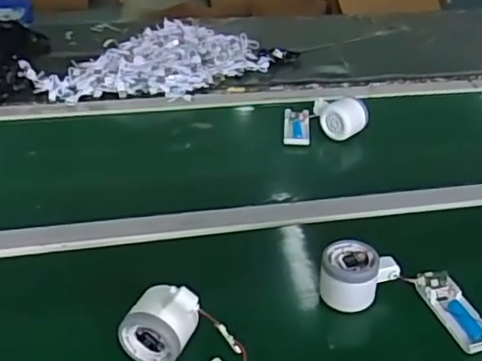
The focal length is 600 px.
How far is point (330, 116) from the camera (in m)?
0.915
